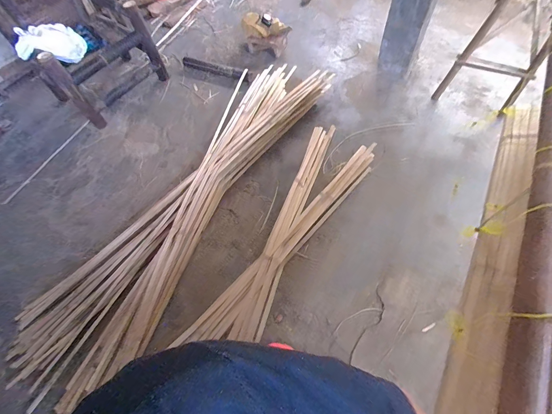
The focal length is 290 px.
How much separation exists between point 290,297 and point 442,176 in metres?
1.012

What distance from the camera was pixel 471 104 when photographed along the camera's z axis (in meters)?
1.665

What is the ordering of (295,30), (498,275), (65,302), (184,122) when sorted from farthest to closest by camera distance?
(295,30) > (184,122) > (65,302) > (498,275)

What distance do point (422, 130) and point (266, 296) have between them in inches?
50.43

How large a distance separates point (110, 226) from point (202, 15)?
182.3cm

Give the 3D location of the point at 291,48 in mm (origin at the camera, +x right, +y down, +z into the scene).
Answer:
(112, -1137, 2030)

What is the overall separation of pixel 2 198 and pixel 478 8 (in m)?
3.307

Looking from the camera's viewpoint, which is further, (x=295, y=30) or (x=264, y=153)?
(x=295, y=30)

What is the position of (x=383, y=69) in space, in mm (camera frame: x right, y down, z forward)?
(701, -897, 1841)

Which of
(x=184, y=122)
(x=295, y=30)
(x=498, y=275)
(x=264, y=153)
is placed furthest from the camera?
(x=295, y=30)

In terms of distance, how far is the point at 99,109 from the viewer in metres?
1.840

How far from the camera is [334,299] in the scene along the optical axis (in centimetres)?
128.9

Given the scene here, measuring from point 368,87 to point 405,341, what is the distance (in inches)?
57.20

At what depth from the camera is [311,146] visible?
1583 mm

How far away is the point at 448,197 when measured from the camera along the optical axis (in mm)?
1457

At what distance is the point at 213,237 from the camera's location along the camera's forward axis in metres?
1.445

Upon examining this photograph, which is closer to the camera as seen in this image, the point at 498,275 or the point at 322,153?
the point at 498,275

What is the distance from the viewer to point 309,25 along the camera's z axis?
7.113 feet

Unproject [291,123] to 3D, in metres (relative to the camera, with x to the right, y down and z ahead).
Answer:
(0.091, -0.486, 1.663)

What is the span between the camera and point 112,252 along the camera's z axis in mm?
1360

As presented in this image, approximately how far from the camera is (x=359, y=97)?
5.837ft

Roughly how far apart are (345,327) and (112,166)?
5.056 ft
